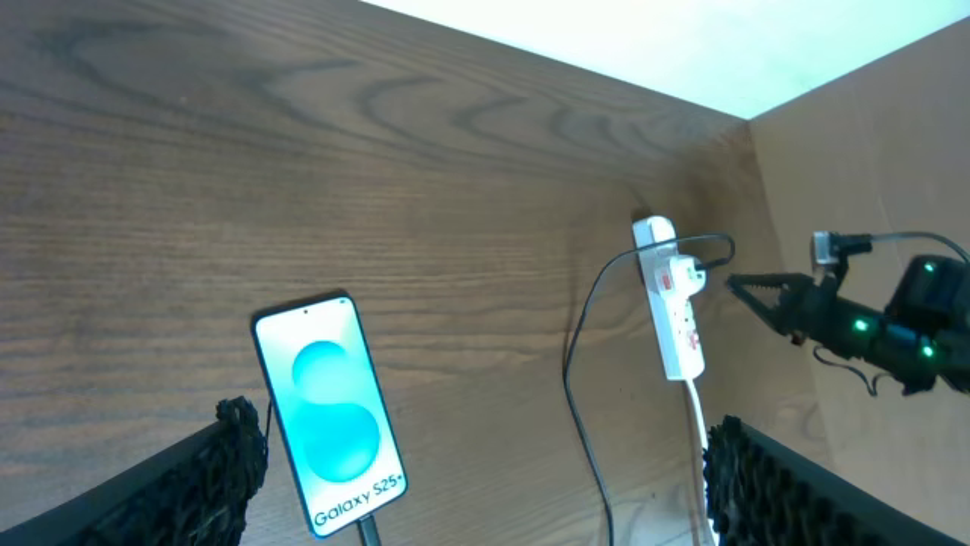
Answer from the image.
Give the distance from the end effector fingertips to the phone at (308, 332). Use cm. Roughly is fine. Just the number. 29
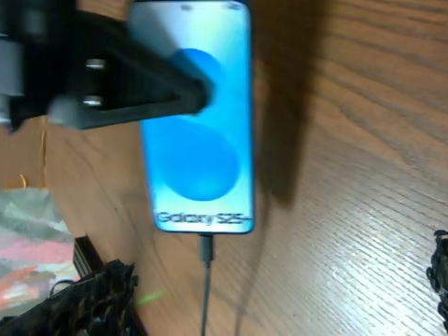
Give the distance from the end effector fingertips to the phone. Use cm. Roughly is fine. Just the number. 15
